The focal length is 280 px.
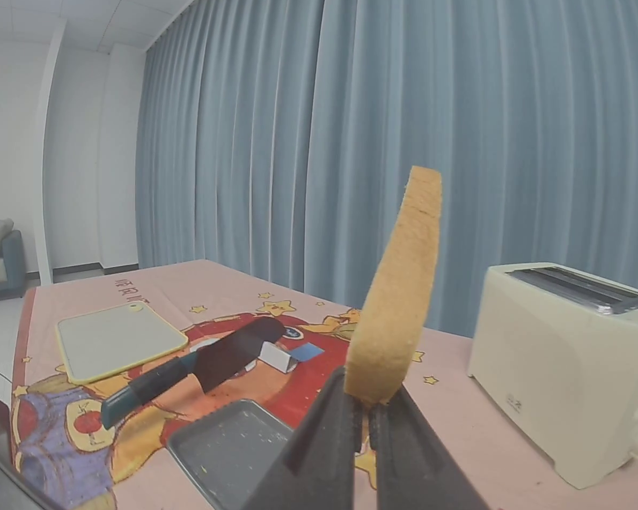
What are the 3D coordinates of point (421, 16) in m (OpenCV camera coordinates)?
(0.355, -0.903, 0.778)

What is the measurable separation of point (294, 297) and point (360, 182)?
2.030ft

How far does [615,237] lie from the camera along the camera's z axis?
0.53m

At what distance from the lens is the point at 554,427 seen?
177 millimetres

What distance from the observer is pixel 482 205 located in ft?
2.56

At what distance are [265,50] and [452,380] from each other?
5.704 ft

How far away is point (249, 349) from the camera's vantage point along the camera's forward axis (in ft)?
1.26

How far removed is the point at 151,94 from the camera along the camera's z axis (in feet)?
8.74

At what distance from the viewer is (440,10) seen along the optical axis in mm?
725

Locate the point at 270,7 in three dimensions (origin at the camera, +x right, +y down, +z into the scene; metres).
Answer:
(-0.351, -1.433, 1.282)

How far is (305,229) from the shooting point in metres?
1.26

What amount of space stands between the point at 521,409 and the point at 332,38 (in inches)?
55.53

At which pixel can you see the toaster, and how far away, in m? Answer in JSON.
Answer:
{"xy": [577, 363], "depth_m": 0.164}

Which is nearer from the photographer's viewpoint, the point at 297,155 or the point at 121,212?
the point at 297,155

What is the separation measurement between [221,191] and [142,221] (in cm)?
193.6

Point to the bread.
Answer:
(401,289)

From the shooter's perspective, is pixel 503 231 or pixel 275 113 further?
pixel 275 113

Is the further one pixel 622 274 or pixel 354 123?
pixel 354 123

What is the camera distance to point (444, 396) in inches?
12.09
